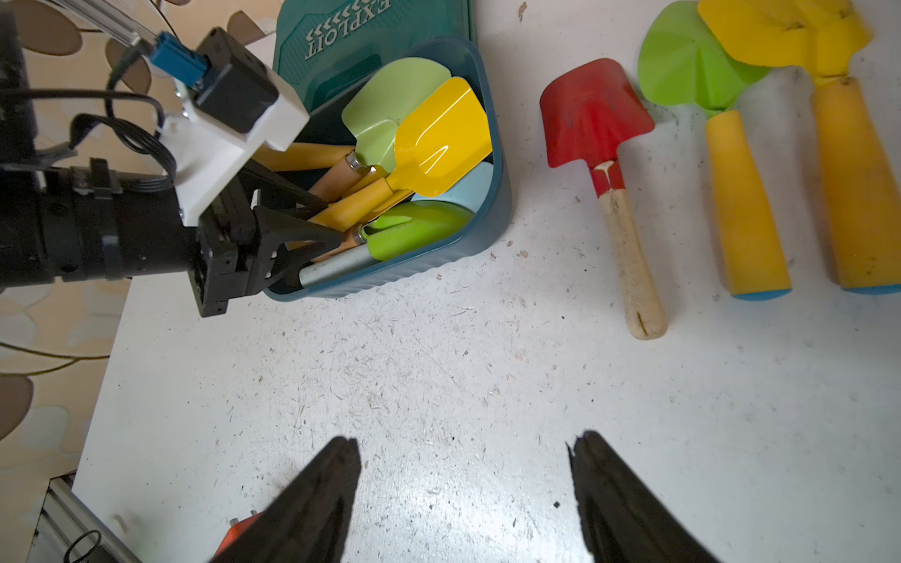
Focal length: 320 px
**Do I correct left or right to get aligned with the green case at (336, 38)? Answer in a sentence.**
For alignment with the green case, the direction of travel is left.

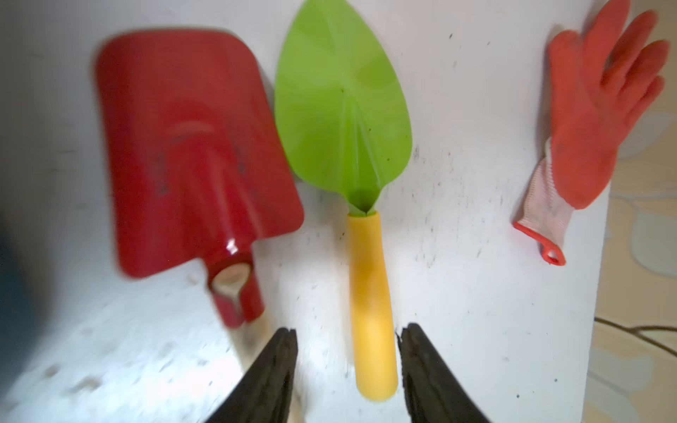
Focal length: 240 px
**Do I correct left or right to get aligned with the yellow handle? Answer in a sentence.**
For alignment with the yellow handle, the direction of travel is right.

